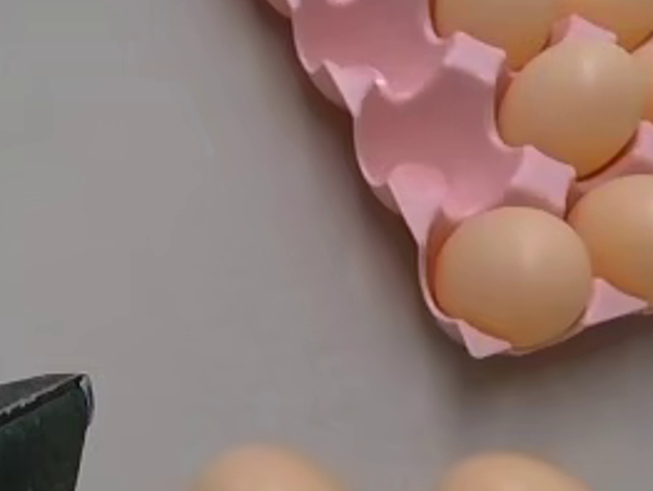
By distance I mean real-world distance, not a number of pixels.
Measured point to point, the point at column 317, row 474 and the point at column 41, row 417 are 5.7 inches apart.
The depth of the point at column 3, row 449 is 2.9 inches.
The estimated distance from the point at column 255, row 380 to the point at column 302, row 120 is 4.0 inches.
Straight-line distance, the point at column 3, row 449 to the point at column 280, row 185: 9.2 inches.
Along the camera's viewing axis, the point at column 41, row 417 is 3.3 inches out.
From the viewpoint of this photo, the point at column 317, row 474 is 8.8 inches away.
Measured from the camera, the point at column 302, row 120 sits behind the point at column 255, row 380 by 2.7 inches.
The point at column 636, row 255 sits 10.7 inches from the camera.
